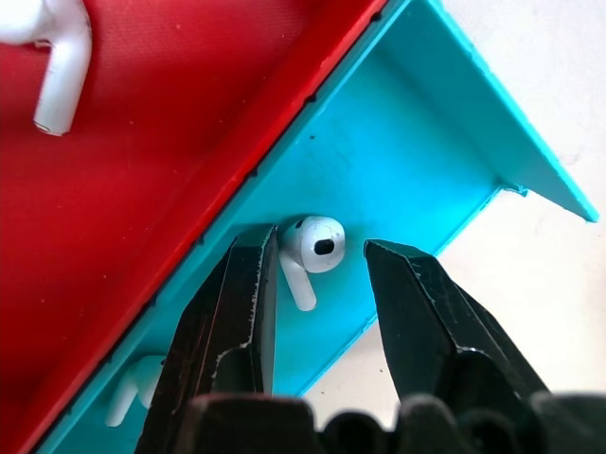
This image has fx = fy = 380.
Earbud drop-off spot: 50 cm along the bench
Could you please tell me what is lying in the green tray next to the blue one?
That tray is red, not green; it holds a white earbud.
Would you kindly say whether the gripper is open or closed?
The gripper is open.
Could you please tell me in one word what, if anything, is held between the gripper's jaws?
Nothing
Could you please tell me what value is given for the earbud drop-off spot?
50 cm
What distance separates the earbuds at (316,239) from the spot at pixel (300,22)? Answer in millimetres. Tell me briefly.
From the earbuds at (316,239) to the spot at pixel (300,22) it is 50 mm.
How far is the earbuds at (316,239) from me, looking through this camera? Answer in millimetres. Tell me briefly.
From the lens, the earbuds at (316,239) is about 94 mm away.
